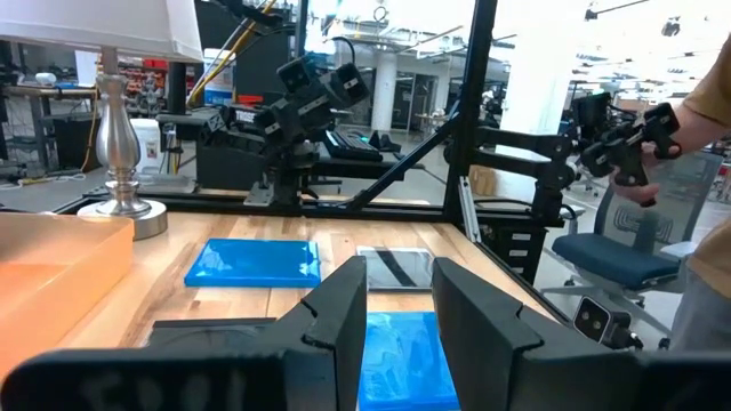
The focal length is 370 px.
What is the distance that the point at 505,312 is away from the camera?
2.80 inches

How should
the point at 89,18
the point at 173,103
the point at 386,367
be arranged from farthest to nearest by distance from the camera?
1. the point at 173,103
2. the point at 89,18
3. the point at 386,367

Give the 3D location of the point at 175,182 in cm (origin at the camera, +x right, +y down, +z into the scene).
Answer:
(-37.9, -5.1, 72.2)

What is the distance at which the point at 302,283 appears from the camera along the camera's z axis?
17.93 inches

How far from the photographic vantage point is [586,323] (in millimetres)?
389

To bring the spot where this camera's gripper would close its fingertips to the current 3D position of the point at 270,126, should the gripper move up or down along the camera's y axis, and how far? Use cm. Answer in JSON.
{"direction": "up", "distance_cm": 15.1}

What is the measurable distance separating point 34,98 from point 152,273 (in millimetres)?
3664

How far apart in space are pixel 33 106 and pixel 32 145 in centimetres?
34.7

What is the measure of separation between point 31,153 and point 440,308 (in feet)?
13.956

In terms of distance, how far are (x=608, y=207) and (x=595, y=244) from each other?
24.1 cm

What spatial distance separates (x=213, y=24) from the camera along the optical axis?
4.447 ft

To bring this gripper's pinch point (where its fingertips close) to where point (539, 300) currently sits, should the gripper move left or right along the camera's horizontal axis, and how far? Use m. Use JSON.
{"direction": "right", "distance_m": 0.203}

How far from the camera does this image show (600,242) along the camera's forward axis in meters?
1.515

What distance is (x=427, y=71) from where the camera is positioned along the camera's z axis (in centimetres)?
460.9

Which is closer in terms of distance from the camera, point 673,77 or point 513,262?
point 513,262

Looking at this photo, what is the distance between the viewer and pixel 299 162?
2.111 ft

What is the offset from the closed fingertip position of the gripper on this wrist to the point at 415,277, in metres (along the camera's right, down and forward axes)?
(0.052, 0.075, 0.387)

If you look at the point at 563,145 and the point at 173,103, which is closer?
the point at 563,145

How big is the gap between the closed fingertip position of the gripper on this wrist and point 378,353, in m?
0.259

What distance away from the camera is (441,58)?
4553 millimetres

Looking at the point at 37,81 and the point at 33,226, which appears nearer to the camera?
the point at 33,226

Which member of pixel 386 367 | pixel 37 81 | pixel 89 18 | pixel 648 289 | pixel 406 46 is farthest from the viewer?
pixel 406 46

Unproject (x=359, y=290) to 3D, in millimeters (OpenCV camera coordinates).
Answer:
(-2, 18, 82)

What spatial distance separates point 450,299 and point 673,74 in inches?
170.91

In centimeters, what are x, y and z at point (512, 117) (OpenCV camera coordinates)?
(133.9, -85.0, 343.5)

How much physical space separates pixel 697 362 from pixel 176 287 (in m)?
0.474

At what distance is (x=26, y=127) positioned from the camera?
3.105 metres
